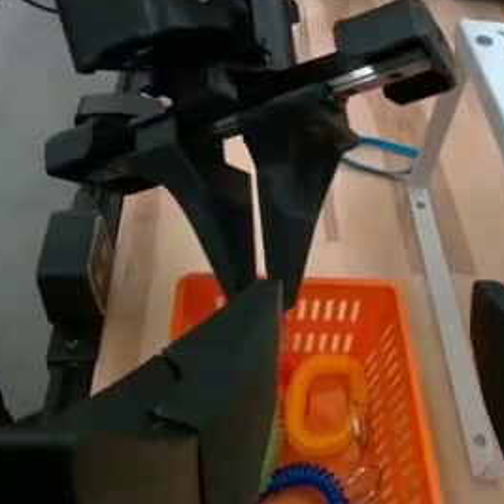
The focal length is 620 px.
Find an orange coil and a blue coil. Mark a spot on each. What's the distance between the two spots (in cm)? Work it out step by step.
Orange coil: pixel (312, 442), depth: about 29.6 cm
Blue coil: pixel (295, 476), depth: about 28.7 cm
Gap in the image plane: about 1.5 cm
Depth gap = 29.6 - 28.7 = 0.9 cm
Total distance = sqrt(gap in the image plane^2 + depth gap^2) = sqrt(1.5^2 + 0.9^2) = 1.7 cm
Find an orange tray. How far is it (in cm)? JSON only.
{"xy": [346, 318], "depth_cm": 32.3}
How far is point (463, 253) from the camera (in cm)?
41.7
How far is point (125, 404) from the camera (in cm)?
6.3
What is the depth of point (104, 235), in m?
0.34
